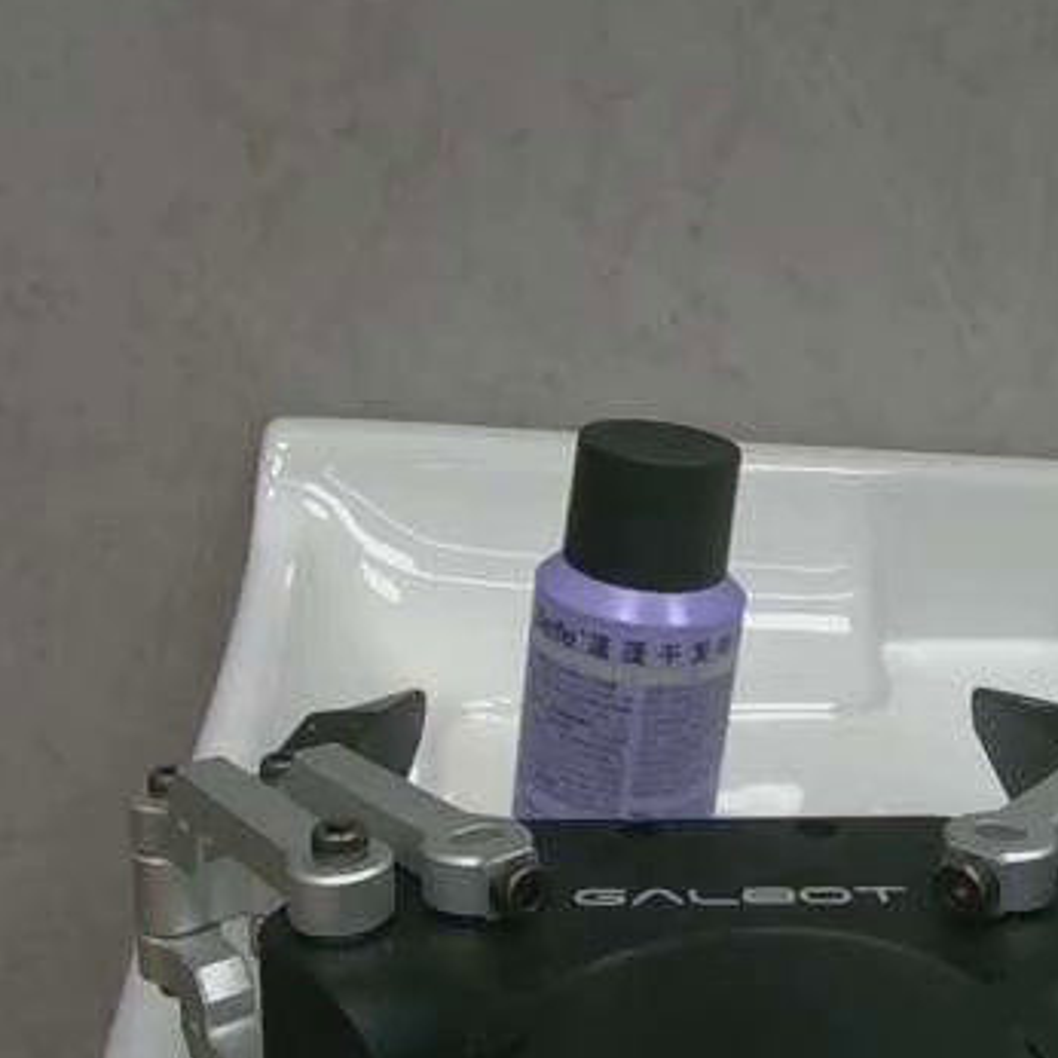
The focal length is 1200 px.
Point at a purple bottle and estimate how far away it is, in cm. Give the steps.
Position in the image: (637, 606)
Opposite edges: (534, 614), (738, 635)
Span in the image = sqrt((738 - 534)^2 + (635 - 614)^2) = 205 px
Physical span: about 4.1 cm
Distance = focal length * physical span / span in the image = 1200 * 4.1 / 205 = 24.0 cm
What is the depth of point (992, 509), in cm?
44.8
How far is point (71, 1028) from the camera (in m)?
0.461
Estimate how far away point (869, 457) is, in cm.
44.5
